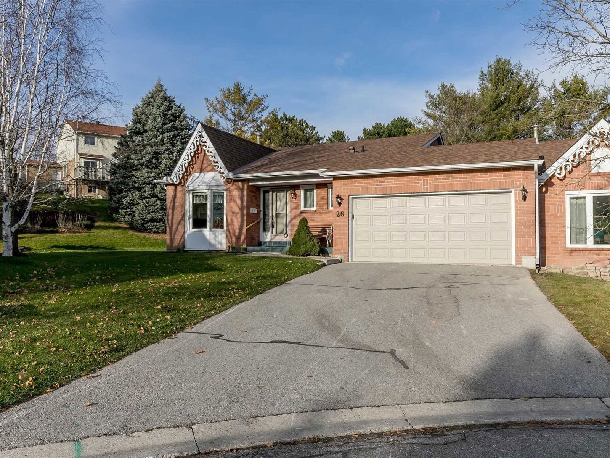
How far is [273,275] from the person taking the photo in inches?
424

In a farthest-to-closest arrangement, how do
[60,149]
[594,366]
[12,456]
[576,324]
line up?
1. [60,149]
2. [576,324]
3. [594,366]
4. [12,456]

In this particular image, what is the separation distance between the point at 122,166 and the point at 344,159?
59.4 ft

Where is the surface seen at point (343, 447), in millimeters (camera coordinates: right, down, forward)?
(298, 1694, 3404)

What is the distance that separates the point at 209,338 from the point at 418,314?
345cm

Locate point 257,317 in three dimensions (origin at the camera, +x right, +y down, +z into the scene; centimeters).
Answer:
(-79, 145, 720)

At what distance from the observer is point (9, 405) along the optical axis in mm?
4020

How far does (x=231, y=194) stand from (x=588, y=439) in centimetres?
1494

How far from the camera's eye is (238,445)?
343cm

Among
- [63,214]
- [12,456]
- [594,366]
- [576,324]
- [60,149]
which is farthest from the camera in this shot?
[63,214]

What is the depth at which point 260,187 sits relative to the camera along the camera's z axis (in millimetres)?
17719

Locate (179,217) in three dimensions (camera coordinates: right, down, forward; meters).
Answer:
(-5.14, -0.46, 17.97)

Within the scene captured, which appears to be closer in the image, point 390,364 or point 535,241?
point 390,364

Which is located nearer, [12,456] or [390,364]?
[12,456]

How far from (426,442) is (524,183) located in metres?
11.0

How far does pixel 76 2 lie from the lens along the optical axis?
14.0 m

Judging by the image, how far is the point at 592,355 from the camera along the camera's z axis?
209 inches

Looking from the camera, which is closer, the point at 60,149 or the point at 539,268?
the point at 539,268

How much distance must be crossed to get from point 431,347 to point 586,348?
1.94 metres

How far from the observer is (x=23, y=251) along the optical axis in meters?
18.7

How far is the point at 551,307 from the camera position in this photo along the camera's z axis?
7746 millimetres

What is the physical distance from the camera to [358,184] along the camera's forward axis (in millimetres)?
14344

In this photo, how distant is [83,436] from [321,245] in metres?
13.2
